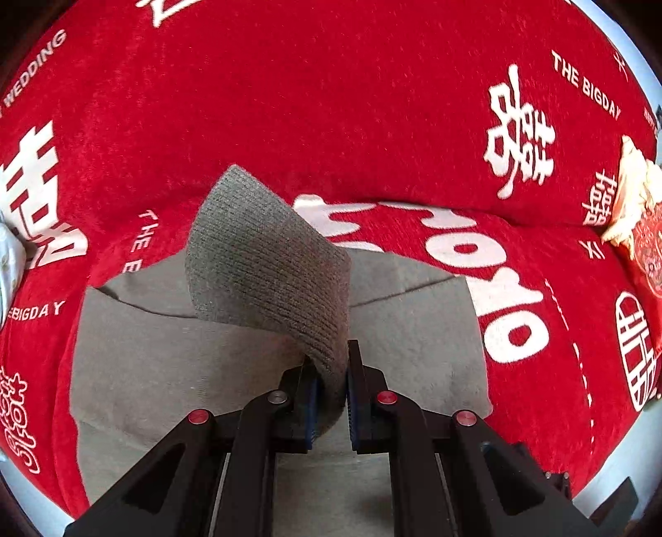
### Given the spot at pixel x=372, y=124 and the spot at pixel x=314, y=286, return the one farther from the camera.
The spot at pixel x=372, y=124.

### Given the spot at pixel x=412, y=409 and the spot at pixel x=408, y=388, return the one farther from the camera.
The spot at pixel x=408, y=388.

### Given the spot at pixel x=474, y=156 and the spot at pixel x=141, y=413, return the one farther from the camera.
The spot at pixel x=474, y=156.

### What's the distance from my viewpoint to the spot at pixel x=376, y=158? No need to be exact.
Roughly 0.26m.

